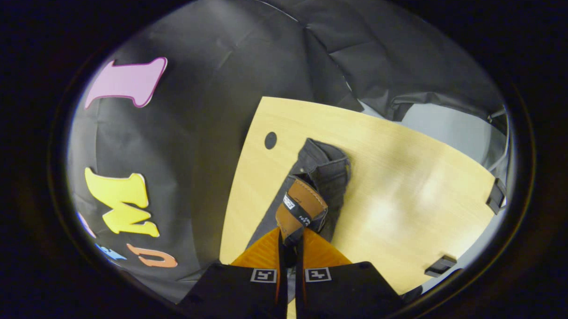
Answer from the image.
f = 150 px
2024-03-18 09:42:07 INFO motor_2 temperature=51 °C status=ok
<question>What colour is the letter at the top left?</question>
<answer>The letter at the top left is pink.</answer>
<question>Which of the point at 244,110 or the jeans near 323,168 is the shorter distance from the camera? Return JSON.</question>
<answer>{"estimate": "jeans near 323,168"}</answer>
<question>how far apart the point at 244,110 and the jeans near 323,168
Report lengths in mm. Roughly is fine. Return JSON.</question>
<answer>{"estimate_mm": 367}</answer>
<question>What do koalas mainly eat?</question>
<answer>Eucalyptus leaves</answer>
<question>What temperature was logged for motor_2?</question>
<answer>51 °C</answer>
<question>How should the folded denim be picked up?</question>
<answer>Pinch the fabric firmly and lift slowly.</answer>
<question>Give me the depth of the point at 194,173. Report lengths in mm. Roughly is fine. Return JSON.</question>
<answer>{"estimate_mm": 439}</answer>
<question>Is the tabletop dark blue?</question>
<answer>No, it's light wood-coloured.</answer>
